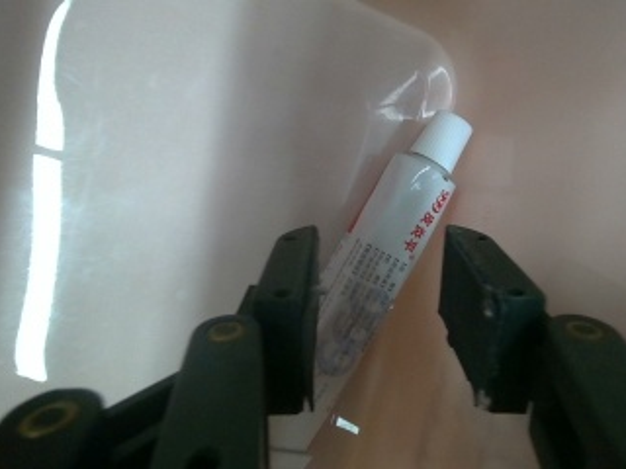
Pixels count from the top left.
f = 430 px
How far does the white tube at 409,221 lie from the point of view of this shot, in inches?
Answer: It's 5.1 in away.
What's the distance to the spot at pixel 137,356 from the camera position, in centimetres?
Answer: I'd estimate 13.2 cm.
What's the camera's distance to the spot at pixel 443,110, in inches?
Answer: 5.3 in.
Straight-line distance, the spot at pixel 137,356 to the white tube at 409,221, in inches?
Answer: ~3.6 in
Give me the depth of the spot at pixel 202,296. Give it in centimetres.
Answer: That's 13.4 cm.
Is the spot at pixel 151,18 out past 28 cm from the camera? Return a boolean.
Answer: false
